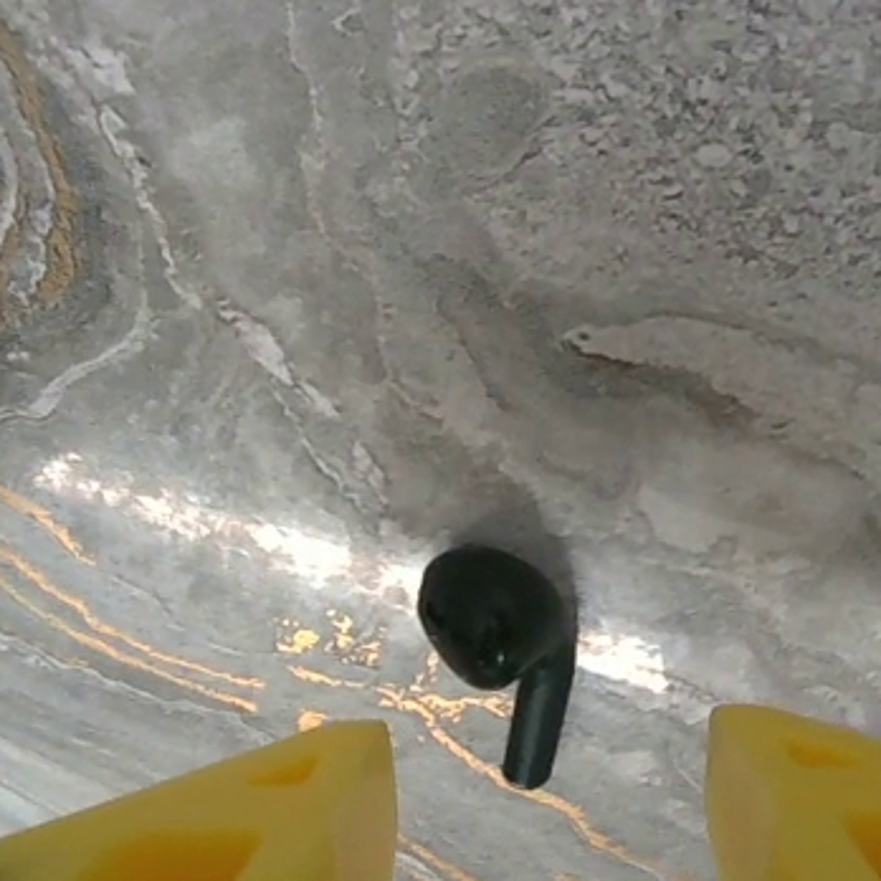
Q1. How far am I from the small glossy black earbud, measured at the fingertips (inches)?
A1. 0.8 in

